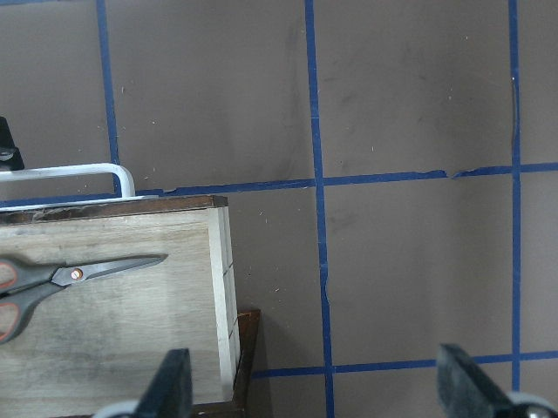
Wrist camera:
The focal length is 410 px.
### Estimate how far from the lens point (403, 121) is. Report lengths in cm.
approximately 48.2 centimetres

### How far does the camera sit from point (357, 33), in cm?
approximately 47.1 centimetres

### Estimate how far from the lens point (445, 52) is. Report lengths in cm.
approximately 47.4 centimetres

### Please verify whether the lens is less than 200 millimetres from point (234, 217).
no

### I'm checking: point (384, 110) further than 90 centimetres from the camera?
no

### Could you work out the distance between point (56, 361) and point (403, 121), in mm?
approximately 447 millimetres

